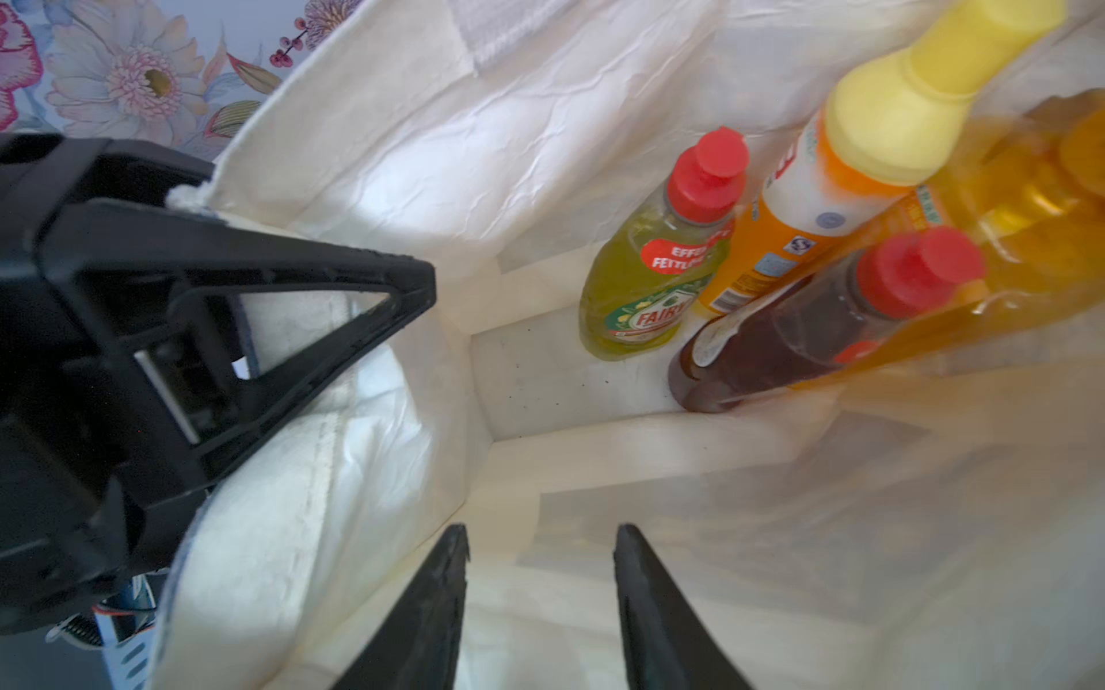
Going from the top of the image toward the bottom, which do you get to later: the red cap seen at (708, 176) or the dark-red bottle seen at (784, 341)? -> The dark-red bottle
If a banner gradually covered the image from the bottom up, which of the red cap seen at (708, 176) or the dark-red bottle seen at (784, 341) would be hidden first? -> The dark-red bottle
